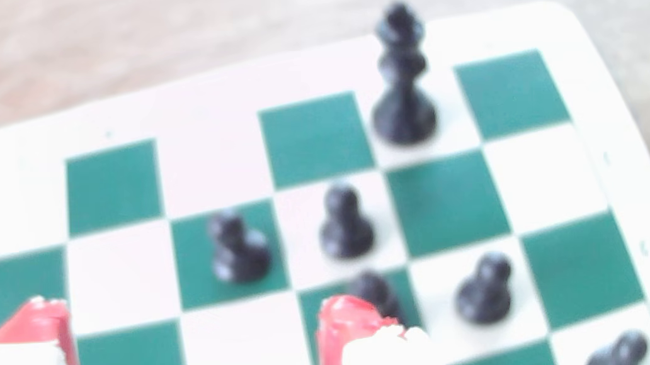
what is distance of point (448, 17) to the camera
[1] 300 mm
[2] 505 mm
1

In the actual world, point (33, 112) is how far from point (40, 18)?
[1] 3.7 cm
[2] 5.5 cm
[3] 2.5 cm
2

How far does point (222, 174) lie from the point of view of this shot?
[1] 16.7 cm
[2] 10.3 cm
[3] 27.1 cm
3

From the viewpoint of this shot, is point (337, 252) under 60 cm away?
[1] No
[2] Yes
2

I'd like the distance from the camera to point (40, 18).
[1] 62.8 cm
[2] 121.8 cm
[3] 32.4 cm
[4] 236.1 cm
3

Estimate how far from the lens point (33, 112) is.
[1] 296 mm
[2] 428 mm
1

